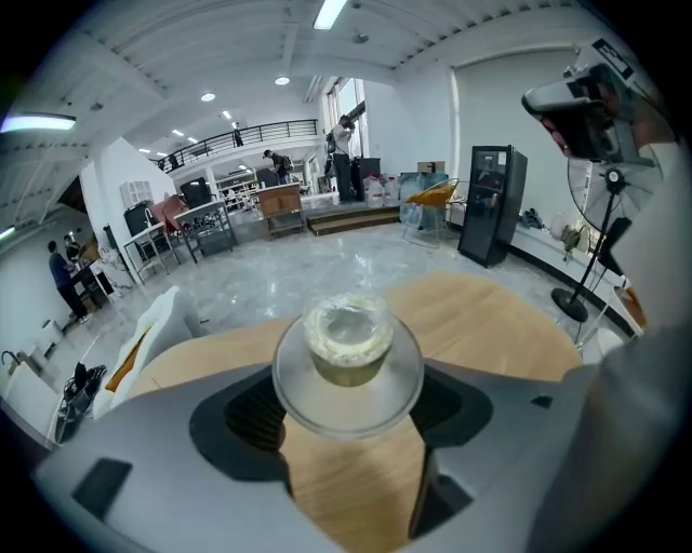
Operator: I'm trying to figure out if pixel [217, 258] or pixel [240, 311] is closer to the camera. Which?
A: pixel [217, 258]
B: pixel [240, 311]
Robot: B
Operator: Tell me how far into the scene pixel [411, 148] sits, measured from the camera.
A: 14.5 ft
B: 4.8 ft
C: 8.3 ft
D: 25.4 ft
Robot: C
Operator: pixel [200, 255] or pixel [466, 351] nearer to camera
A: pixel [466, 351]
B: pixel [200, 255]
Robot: A
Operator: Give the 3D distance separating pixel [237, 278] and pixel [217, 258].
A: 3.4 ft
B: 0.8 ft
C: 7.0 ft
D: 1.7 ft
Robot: A
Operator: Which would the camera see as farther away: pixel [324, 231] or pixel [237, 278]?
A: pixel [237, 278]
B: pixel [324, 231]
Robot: B
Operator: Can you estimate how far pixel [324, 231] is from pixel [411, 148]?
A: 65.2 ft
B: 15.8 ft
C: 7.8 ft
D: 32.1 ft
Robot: C
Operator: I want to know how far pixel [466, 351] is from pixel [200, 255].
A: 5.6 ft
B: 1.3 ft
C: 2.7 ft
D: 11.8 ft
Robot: D
